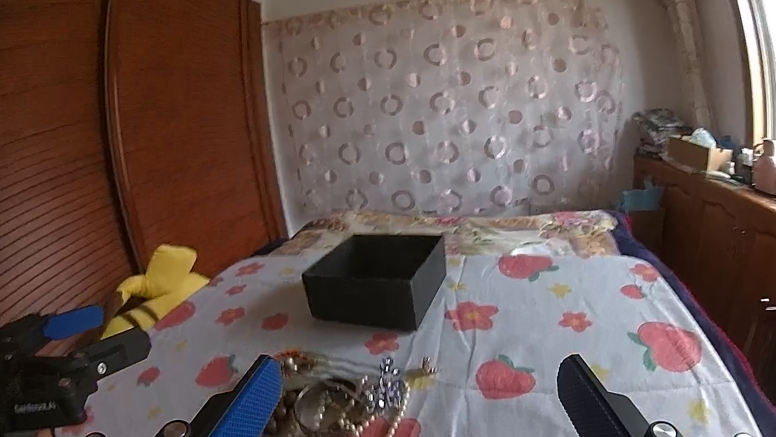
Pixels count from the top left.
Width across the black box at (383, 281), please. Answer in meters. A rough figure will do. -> 0.15 m
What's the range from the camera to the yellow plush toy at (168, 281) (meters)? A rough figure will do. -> 0.65 m
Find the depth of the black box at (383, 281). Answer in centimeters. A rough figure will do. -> 32 cm
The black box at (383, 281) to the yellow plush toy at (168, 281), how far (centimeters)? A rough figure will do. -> 65 cm
